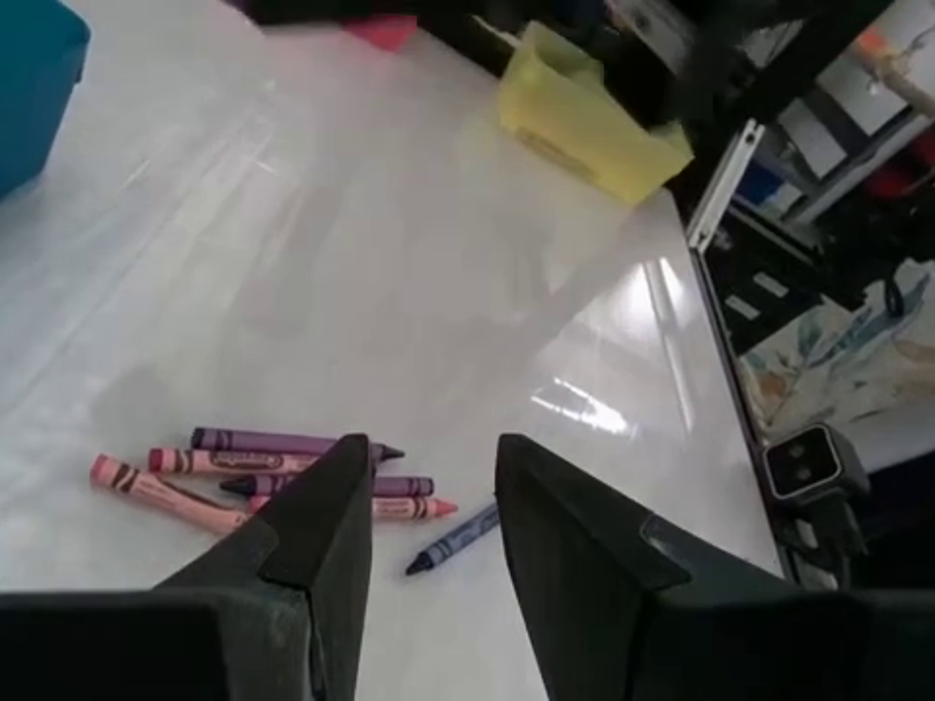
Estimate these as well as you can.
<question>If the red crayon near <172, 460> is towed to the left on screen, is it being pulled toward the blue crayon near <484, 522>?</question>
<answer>no</answer>
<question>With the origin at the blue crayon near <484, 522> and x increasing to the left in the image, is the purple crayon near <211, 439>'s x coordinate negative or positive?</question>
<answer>positive</answer>
